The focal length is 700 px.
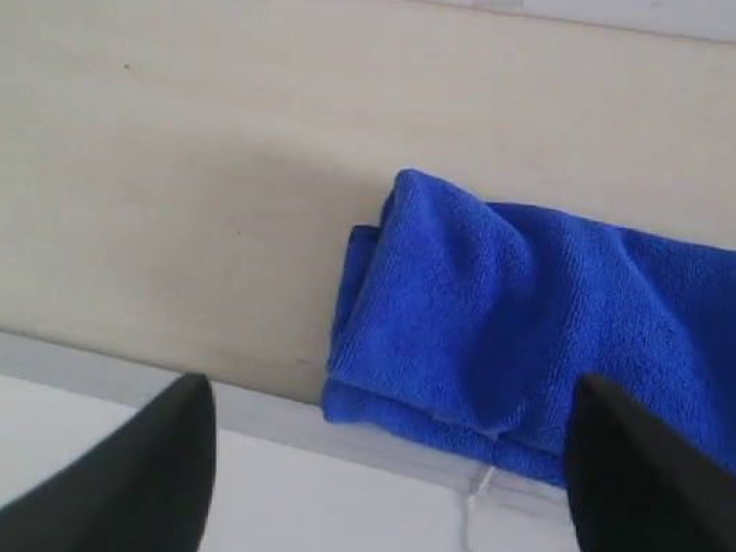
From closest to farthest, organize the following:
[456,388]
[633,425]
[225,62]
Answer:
[633,425] → [456,388] → [225,62]

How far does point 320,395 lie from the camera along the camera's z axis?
0.797ft

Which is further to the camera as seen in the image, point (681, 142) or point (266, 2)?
point (266, 2)

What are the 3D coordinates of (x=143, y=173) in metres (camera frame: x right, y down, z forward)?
(-0.087, -0.040, 0.275)

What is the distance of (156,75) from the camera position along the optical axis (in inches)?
11.24

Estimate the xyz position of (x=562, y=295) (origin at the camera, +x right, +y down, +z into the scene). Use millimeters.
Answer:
(58, 6, 205)

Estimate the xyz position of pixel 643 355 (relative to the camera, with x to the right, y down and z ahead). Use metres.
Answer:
(0.079, 0.023, 0.198)

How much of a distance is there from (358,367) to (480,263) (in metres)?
0.049

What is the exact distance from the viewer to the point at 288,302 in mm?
254

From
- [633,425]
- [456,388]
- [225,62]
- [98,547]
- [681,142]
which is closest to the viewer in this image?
[98,547]

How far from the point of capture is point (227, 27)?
0.287m

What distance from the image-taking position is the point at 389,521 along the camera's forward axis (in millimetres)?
230

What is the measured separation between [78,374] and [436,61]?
176 millimetres

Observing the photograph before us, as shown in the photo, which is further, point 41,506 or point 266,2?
point 266,2

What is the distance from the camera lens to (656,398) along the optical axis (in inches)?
7.62

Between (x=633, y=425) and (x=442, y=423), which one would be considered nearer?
(x=633, y=425)

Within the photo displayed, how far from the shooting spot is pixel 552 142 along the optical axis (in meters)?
0.254

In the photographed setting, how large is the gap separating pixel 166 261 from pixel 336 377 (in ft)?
0.304

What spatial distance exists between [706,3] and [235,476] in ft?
0.750

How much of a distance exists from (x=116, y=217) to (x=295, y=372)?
9.4 centimetres

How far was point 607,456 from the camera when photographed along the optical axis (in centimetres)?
9.1

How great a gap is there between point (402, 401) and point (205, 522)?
11.2 cm

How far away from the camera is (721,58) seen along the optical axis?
252 millimetres
